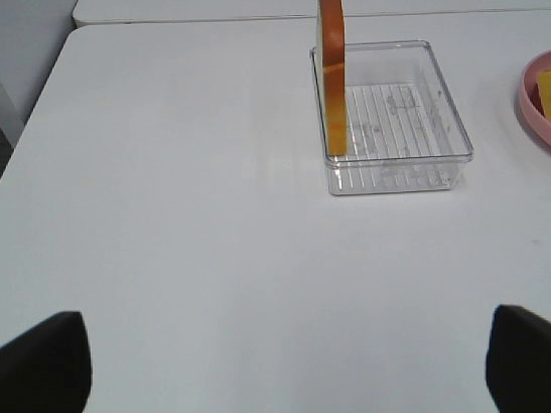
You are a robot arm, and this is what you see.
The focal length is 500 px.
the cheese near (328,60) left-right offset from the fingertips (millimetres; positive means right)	41
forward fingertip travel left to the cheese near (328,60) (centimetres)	36
